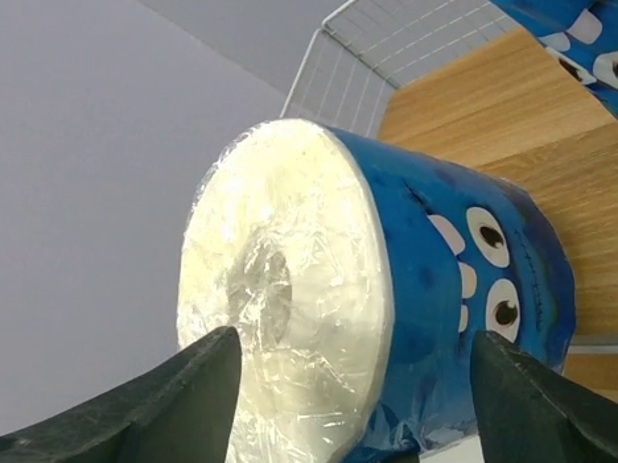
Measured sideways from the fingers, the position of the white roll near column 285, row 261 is 1.8 centimetres to the left.
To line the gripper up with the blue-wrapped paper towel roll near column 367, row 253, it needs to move 0.4 centimetres to the right.
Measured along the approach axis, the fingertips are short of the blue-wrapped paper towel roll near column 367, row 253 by 0.8 centimetres.
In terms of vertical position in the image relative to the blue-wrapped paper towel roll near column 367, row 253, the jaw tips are further down.
